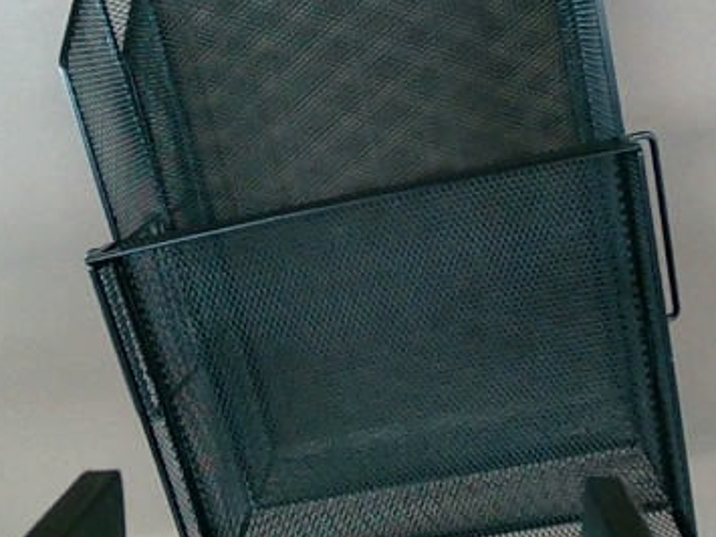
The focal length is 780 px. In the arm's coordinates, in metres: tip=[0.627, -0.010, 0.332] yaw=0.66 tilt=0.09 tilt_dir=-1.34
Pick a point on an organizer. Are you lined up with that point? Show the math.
Organizer: pixel (378, 277)
Going straight down, the gripper lands at: (410, 201)
Offset right in the image ≈ -0.021 m
Offset up in the image ≈ -0.048 m
Image right, in the arm's axes = (cos(yaw), sin(yaw)) = (cos(0.66), sin(0.66)) = (0.790, 0.613)
Image up, in the arm's axes = (-sin(yaw), cos(yaw)) = (-0.613, 0.790)
Move = offset right × image right + offset up × image up = -0.021 × (0.790, 0.613) + (-0.048) × (-0.613, 0.790) = (0.013, -0.051) m
New position = tip + move = (0.627, -0.010) + (0.013, -0.051) = (0.640, -0.061) m
Length of the move = √(0.013² + (-0.051)²) = 0.053 m
Lined up (within 0.02 m)? 0.053 ≥ 0.02, so no
